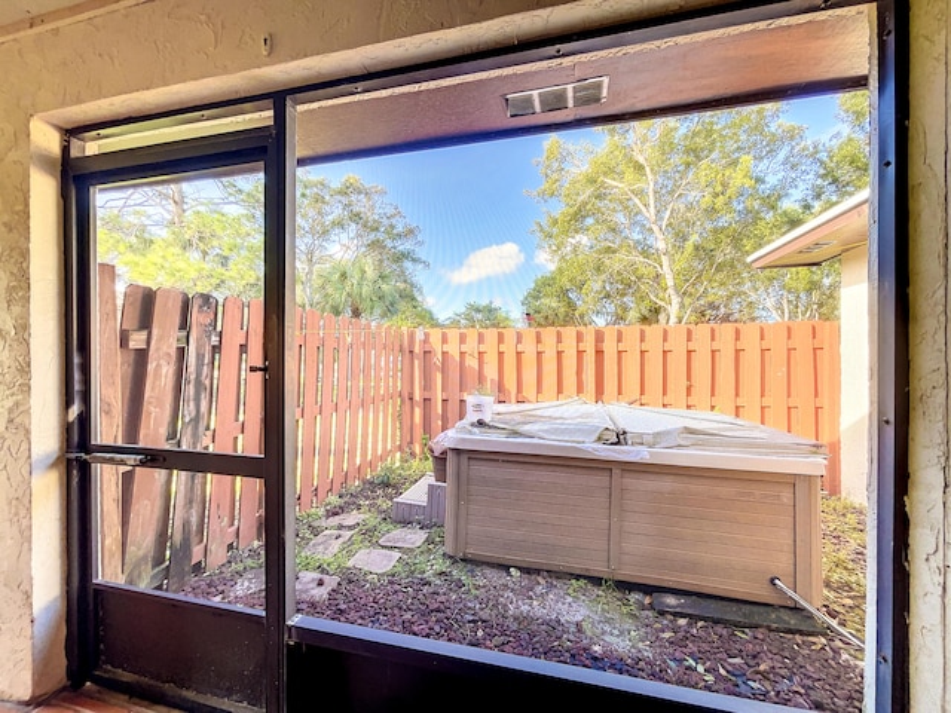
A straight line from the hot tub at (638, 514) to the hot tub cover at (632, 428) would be 0.5m long.
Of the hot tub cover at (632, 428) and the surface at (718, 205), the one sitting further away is the surface at (718, 205).
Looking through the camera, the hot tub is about 2.4m away.
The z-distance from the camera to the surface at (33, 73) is 1.6m.
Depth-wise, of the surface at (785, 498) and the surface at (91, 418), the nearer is the surface at (91, 418).
